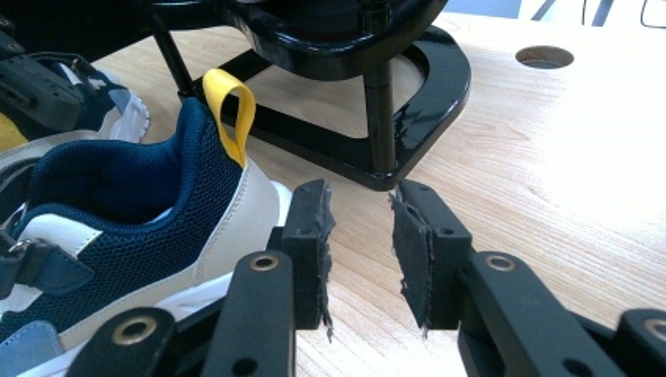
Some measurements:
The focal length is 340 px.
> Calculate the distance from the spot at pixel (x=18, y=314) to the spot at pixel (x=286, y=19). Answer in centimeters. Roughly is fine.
19 centimeters.
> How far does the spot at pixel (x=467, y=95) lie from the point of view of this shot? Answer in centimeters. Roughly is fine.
29 centimeters.
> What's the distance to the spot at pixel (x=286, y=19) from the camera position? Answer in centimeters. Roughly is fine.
19 centimeters.
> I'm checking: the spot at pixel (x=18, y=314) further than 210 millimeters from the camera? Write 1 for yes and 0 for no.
0
